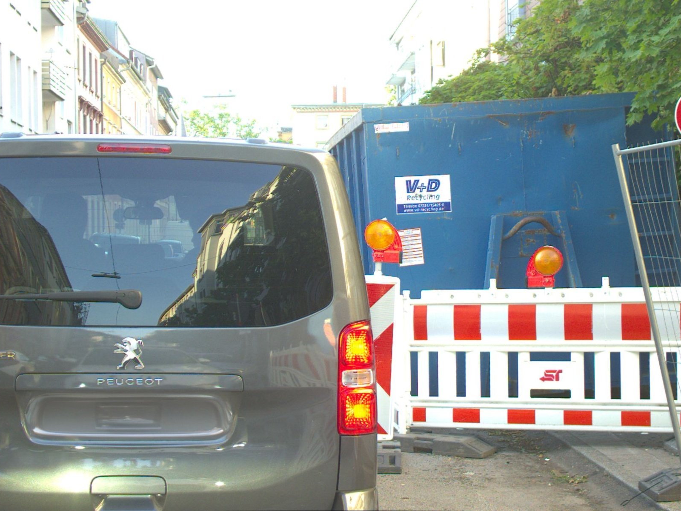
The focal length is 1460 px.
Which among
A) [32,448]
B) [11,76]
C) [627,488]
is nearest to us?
[32,448]

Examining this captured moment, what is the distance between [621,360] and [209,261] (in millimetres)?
7417

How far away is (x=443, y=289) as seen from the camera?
11660 mm

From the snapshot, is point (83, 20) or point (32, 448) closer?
point (32, 448)

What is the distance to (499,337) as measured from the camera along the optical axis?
1028 centimetres

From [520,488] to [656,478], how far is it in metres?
0.85

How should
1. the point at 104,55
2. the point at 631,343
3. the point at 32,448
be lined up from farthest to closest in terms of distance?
the point at 104,55, the point at 631,343, the point at 32,448

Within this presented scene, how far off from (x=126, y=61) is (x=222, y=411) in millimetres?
76486

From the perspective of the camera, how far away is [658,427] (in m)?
9.87

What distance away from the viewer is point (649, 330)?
992cm

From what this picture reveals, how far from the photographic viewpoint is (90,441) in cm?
496

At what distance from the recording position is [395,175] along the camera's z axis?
11.6m

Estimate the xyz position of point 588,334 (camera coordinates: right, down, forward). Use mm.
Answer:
(1709, 537, 10070)

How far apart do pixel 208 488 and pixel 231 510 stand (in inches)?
4.6

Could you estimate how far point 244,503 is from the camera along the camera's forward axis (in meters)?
5.05

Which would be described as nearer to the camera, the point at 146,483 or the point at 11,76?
the point at 146,483

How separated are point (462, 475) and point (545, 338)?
3.96 feet

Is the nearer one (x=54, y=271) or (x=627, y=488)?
(x=54, y=271)

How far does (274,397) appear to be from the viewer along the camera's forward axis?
505 centimetres

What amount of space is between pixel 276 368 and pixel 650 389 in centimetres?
735

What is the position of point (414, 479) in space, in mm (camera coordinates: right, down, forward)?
(475, 1433, 9390)

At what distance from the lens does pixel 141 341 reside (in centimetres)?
501

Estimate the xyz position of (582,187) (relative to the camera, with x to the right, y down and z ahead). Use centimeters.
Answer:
(195, -55, 1178)
